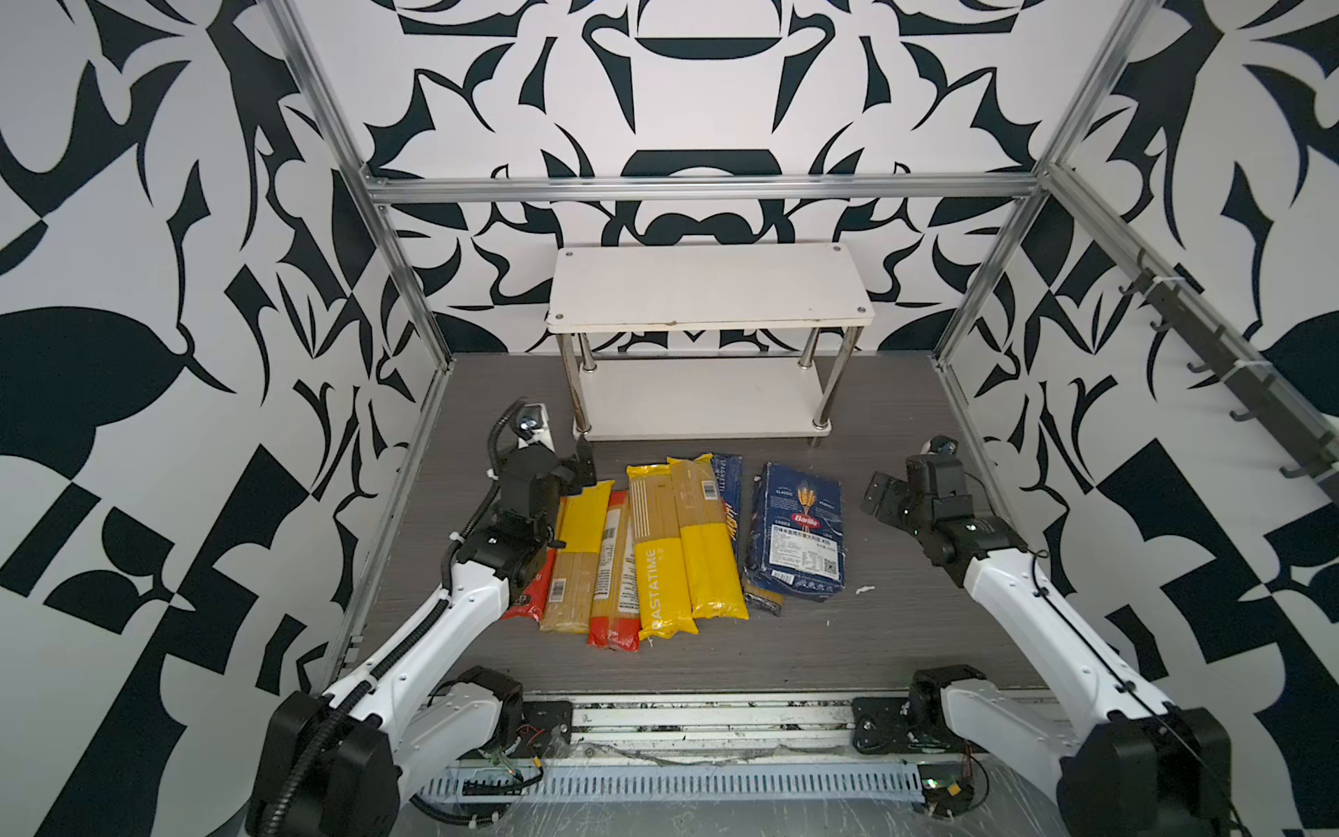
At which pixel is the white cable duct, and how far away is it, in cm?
(432, 787), 71.0 cm
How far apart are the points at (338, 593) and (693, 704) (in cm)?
61.6
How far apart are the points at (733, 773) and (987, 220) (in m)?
1.049
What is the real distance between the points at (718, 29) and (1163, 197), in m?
0.666
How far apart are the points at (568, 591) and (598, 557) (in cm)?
7.2
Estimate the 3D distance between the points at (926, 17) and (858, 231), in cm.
34.1
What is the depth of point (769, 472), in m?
0.921
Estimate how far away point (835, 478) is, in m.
0.938
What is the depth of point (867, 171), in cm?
95.2
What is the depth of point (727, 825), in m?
0.683
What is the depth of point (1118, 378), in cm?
80.1
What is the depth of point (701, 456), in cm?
100.8
